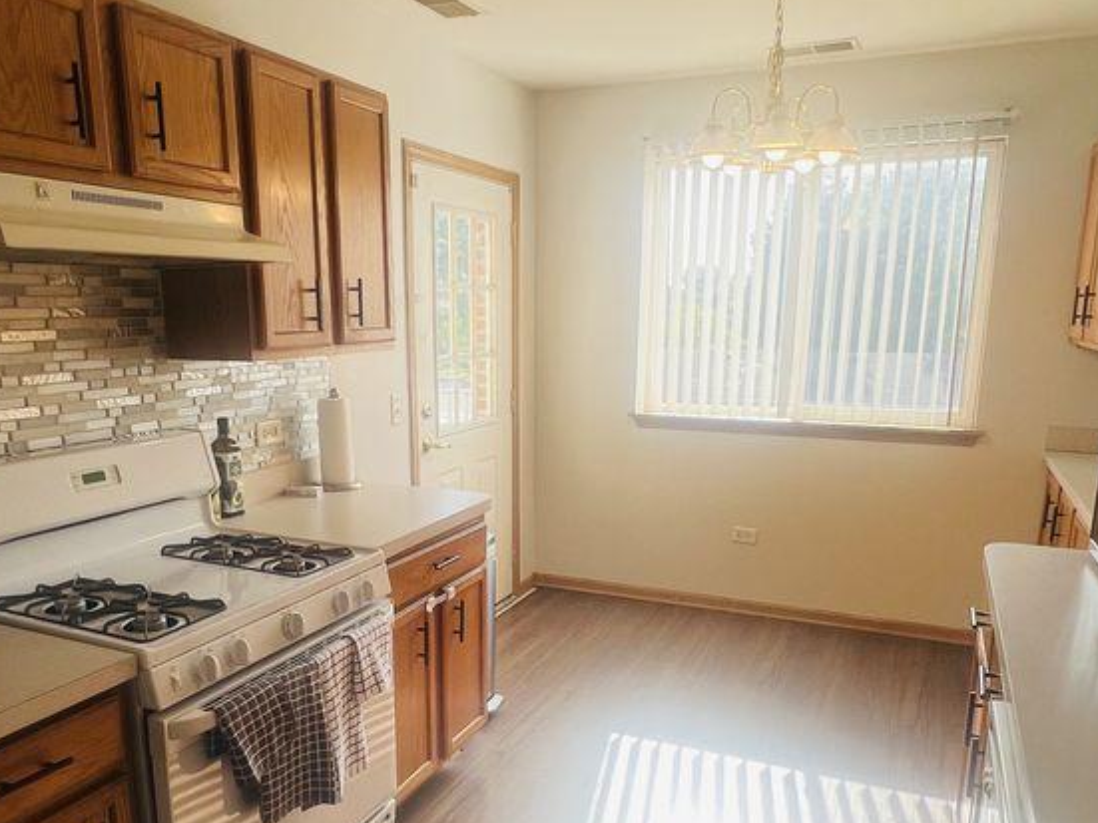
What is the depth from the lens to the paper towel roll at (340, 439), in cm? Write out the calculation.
Edges: (329, 389), (343, 491)
Actual size across the view ≈ 35.6 cm
Apparent size = sqrt((343 - 329)^2 + (491 - 389)^2) = 103 px
Focal length ≈ 910 px
Distance = focal length * actual size / apparent size = 910 * 35.6 / 103 = 314.5 cm
